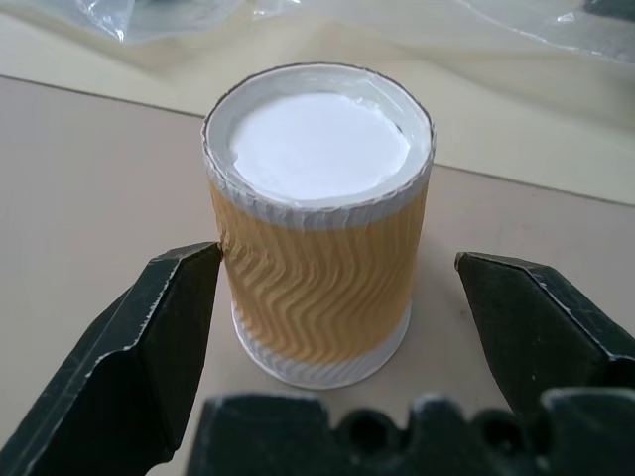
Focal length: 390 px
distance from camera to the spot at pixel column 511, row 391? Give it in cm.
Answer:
Around 7.8 cm.
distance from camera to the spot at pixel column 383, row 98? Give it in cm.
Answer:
Around 10.3 cm.
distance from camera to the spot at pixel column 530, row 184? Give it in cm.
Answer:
Around 18.3 cm.
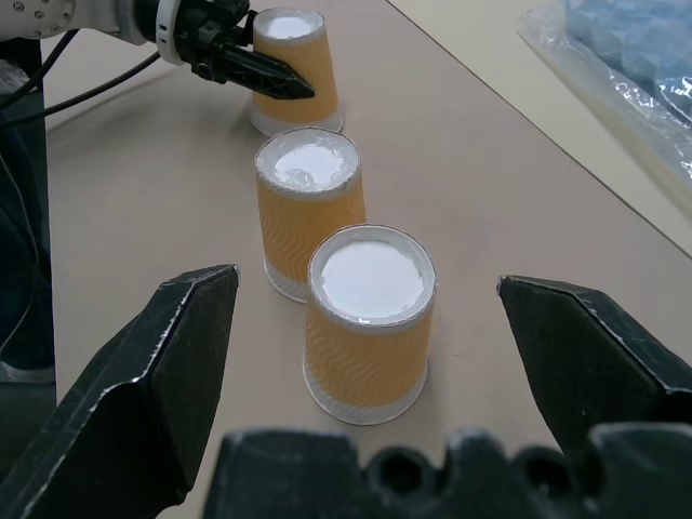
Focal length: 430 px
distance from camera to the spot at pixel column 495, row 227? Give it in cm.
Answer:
Around 30.2 cm.
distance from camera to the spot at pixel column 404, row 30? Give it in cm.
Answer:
Around 49.2 cm.
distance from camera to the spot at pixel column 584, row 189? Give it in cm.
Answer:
Around 32.6 cm.
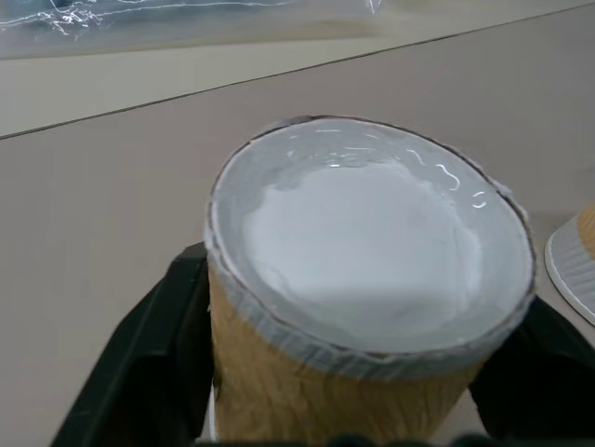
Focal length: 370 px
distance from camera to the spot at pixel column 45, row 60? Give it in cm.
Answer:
Around 23.7 cm.
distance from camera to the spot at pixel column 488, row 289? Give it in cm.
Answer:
Around 6.3 cm.
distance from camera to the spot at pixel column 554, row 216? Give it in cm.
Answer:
Around 18.7 cm.
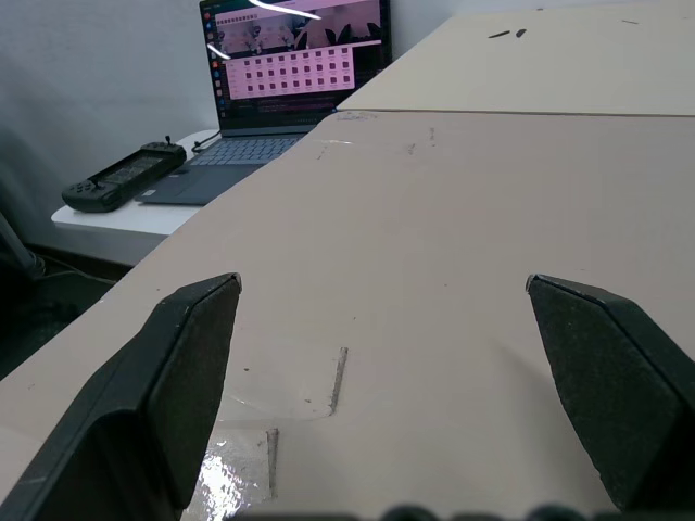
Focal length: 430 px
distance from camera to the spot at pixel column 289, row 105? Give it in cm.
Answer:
Around 75.8 cm.
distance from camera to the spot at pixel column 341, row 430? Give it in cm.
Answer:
Around 11.8 cm.
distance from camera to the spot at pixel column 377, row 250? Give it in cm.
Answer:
Around 18.6 cm.
